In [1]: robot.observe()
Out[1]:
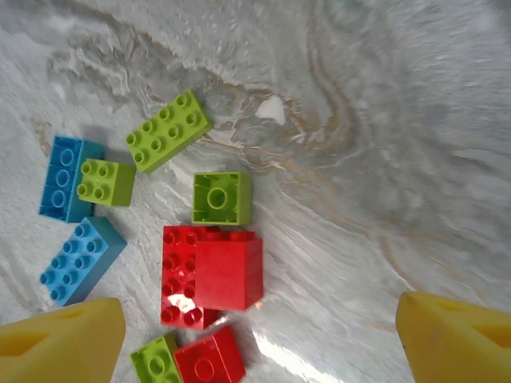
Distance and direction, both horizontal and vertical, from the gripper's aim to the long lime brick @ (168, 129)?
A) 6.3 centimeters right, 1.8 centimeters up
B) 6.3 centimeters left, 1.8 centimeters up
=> B
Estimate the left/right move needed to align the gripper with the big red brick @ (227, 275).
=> 1.7 centimeters left.
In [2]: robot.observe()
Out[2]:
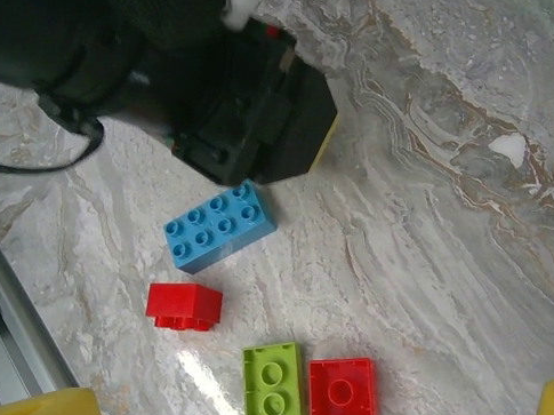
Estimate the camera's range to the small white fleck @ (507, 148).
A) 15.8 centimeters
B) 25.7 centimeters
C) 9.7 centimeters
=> B
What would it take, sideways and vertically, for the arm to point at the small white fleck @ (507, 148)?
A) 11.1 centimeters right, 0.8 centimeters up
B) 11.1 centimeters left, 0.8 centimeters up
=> A
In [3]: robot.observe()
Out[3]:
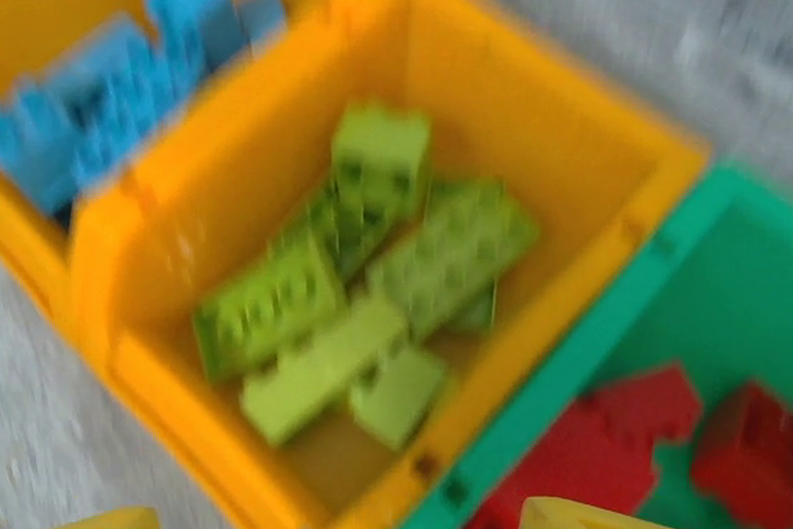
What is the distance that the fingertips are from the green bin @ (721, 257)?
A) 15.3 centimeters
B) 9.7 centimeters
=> A
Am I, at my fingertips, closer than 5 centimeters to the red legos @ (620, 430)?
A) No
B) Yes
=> A
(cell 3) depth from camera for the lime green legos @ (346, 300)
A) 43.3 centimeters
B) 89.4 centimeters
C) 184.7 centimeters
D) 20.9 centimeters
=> D
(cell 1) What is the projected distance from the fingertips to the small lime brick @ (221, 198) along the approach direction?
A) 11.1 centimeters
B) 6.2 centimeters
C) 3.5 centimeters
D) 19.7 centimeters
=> A
